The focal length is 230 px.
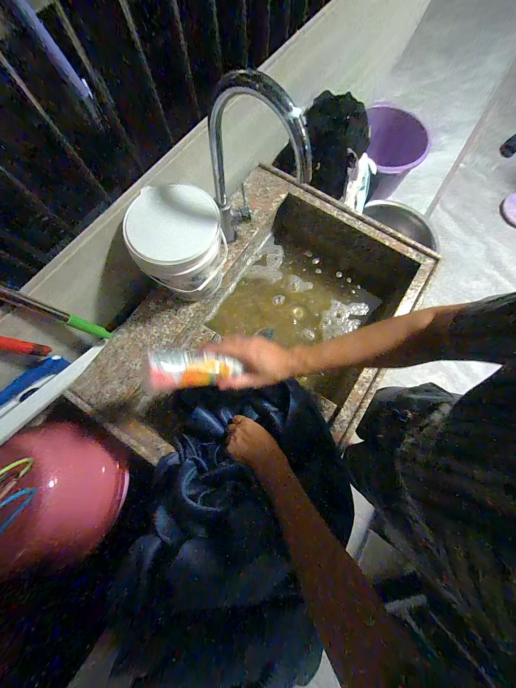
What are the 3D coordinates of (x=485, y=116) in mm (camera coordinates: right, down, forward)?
(1516, -1516, 1506)

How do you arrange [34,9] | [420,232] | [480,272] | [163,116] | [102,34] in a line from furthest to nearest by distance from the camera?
[480,272], [420,232], [163,116], [102,34], [34,9]

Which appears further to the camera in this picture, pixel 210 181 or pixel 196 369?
pixel 210 181

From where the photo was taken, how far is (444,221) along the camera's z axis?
1.67 meters

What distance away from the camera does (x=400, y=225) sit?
1042mm

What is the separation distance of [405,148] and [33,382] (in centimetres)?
162.1

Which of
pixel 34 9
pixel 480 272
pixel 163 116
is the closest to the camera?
pixel 34 9

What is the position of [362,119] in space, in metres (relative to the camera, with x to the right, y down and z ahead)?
(0.363, -0.779, 0.785)

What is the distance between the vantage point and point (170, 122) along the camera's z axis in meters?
0.56

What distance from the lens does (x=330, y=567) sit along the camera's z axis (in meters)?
0.30

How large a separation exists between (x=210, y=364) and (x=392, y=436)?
1.320 feet

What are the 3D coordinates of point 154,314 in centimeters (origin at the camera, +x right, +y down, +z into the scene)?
(-26.3, -7.4, 57.2)

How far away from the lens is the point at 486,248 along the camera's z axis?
160.6cm

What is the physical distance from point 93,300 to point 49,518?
0.45 meters

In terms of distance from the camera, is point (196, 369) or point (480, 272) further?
point (480, 272)

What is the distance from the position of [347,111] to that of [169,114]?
0.60m

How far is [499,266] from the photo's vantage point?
5.095 feet

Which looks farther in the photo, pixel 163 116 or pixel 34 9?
pixel 163 116

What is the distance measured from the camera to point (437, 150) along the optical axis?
120.3 centimetres

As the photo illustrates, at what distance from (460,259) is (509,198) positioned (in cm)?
63.8

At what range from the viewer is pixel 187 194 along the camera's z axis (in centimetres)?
42.7

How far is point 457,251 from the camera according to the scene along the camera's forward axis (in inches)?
63.75

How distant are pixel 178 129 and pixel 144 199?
325 millimetres
